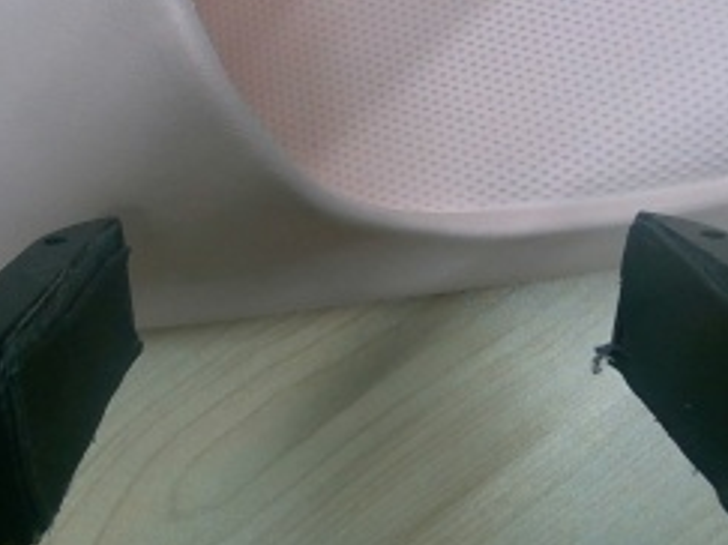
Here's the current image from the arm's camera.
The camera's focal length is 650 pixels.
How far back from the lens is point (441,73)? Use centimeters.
15.2 centimeters

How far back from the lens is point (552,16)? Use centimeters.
15.1 centimeters

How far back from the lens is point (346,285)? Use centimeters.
14.2 centimeters

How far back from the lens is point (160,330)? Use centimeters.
15.0 centimeters

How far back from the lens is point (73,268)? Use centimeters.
8.5 centimeters

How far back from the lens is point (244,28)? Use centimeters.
15.4 centimeters

